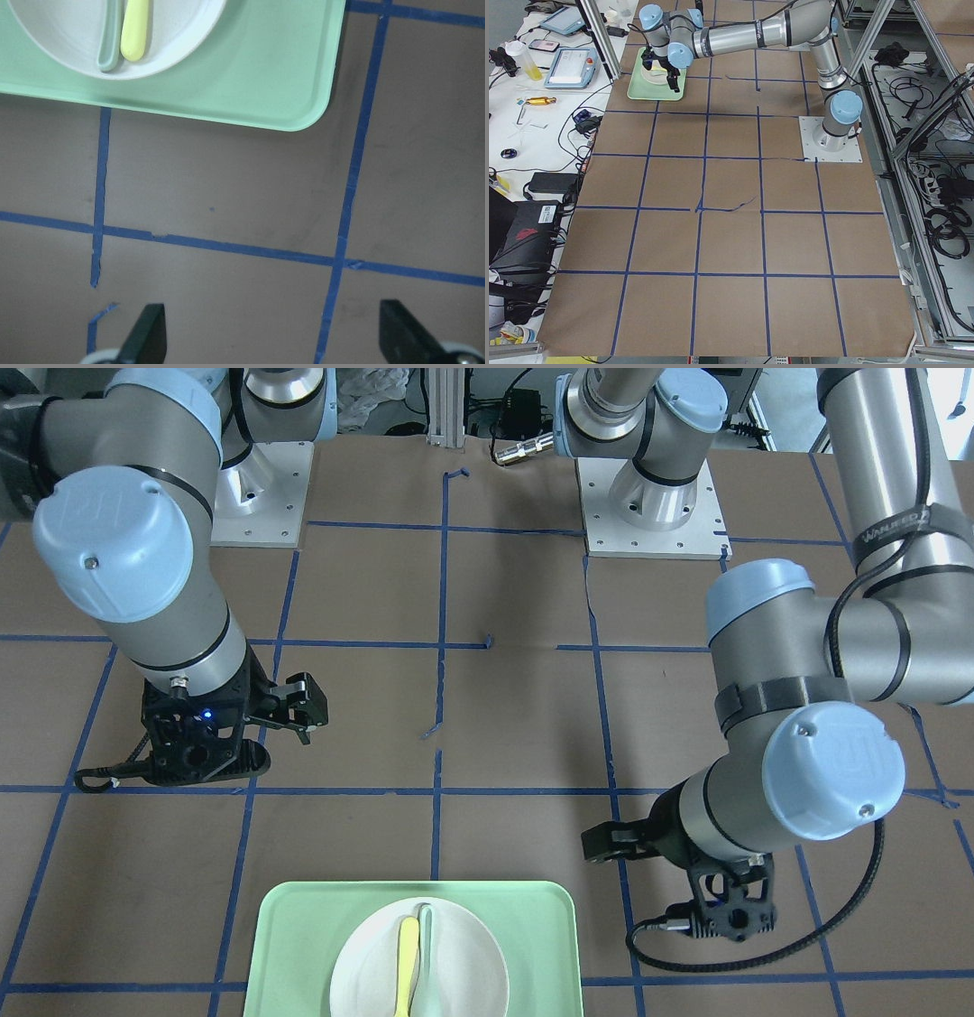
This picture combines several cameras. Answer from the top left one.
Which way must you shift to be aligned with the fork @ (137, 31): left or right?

left

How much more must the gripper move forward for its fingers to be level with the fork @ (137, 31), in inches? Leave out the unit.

6

